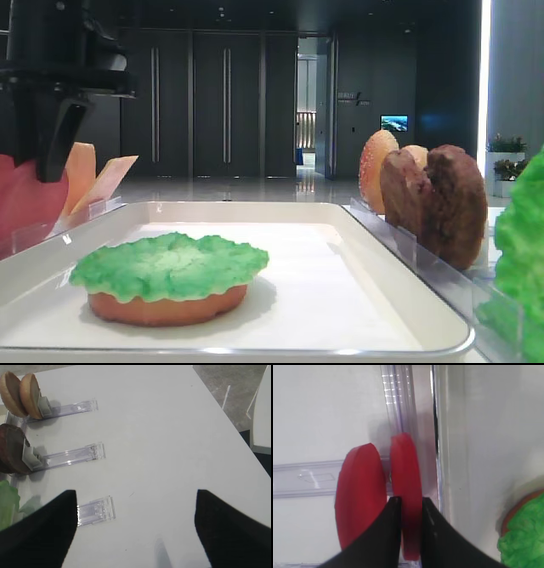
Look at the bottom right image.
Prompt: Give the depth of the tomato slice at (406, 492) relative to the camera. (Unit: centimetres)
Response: 10.0 centimetres.

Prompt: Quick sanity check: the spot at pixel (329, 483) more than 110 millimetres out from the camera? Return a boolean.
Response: true

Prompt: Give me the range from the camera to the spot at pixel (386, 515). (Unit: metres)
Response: It's 0.094 metres away.

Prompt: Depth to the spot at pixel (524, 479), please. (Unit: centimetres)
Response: It's roughly 17.9 centimetres from the lens.

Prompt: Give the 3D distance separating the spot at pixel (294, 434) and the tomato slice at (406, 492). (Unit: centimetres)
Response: 12.9 centimetres

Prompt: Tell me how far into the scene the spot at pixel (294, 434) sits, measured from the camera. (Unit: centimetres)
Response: Roughly 17.8 centimetres.

